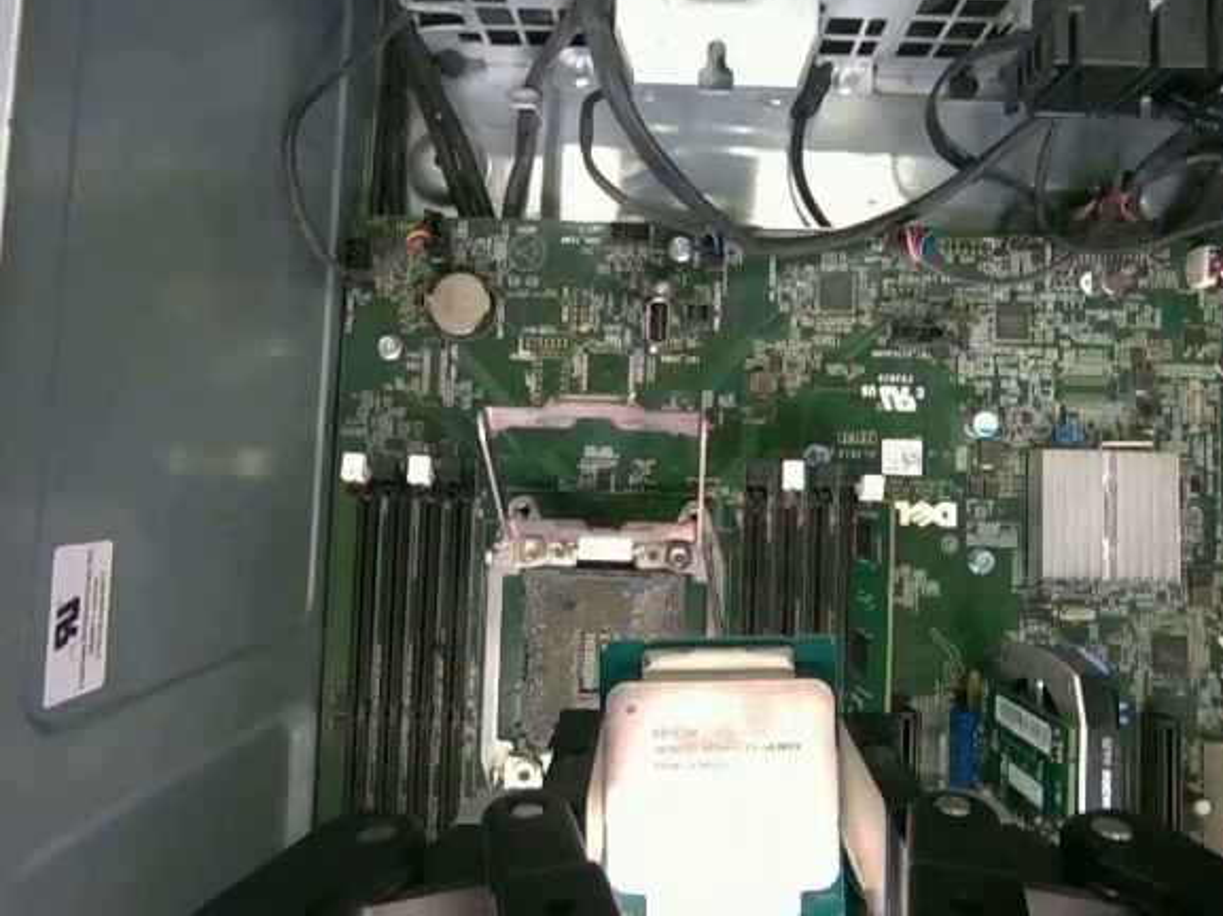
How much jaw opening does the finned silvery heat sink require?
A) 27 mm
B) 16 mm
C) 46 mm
C
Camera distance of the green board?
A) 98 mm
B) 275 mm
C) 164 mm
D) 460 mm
B
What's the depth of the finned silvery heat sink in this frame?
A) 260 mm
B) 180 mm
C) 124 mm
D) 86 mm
A
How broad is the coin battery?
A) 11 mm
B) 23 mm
B
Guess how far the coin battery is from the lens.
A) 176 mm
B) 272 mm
B
